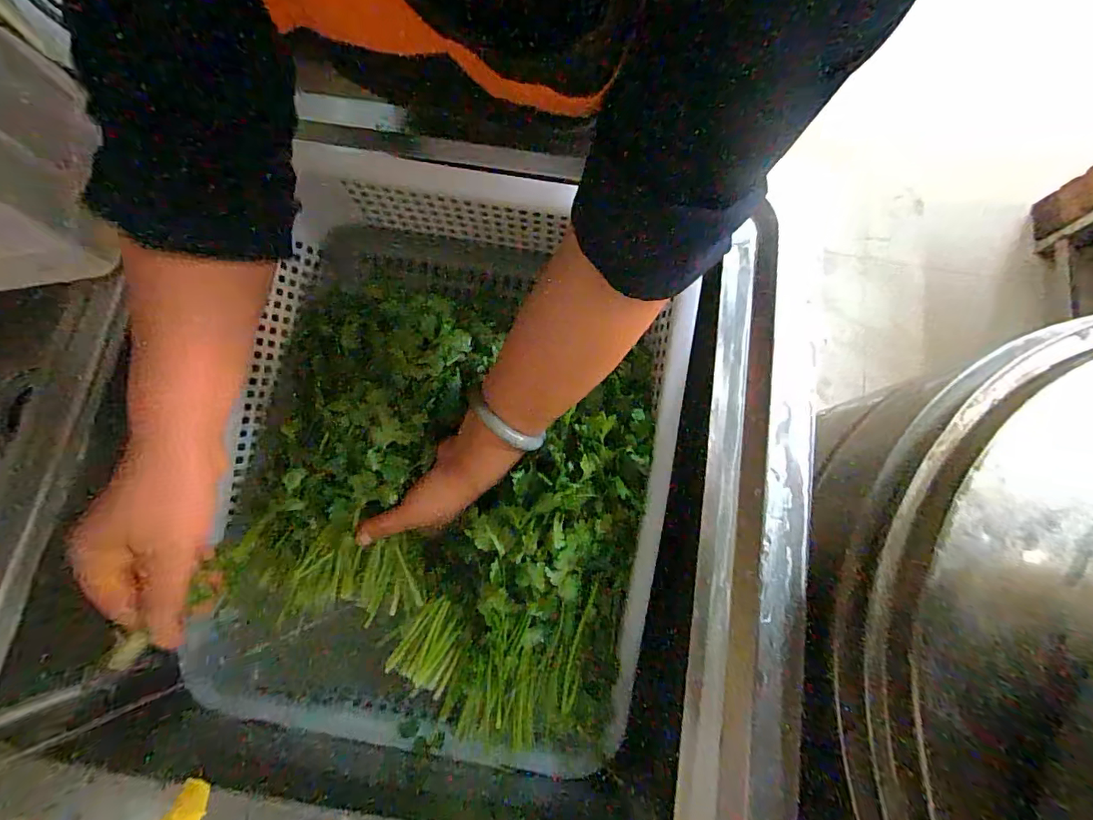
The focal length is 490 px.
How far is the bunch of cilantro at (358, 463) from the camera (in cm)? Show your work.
Edge pixels: (373, 282), (373, 611)
Physical span ≈ 28.7 cm
Span in the image = 611 - 282 = 329 px
Depth = focal length · physical span / span in the image = 490 · 28.7 / 329 = 42.7 cm
